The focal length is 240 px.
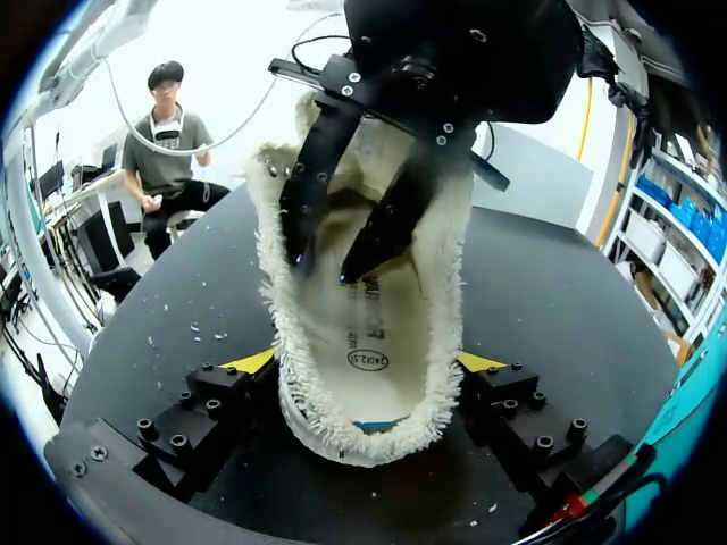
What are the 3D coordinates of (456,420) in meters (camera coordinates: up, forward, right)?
(-0.075, 0.097, 0.045)

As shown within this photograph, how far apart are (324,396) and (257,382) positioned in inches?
1.08

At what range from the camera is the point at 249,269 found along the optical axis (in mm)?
175

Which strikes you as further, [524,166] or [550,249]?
[524,166]

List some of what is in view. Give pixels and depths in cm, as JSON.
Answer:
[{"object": "fleece collar", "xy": [444, 273], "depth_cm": 9.7}]

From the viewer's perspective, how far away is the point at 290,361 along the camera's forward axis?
77mm

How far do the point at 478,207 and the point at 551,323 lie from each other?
0.811ft

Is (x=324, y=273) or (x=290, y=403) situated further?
(x=324, y=273)

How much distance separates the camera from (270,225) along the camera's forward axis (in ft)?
0.324

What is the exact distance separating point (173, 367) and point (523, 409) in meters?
0.168

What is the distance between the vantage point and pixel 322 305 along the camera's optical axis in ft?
0.424

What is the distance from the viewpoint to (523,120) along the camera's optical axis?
74 mm

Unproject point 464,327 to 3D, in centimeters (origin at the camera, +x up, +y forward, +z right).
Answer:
(-3.9, 14.9, 6.6)

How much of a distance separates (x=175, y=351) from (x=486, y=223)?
362mm

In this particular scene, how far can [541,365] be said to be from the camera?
122mm

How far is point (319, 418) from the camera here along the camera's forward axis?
6.9 centimetres

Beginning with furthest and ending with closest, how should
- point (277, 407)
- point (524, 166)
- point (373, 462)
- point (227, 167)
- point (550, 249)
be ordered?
point (227, 167) → point (524, 166) → point (550, 249) → point (277, 407) → point (373, 462)

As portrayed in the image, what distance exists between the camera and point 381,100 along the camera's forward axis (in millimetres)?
87
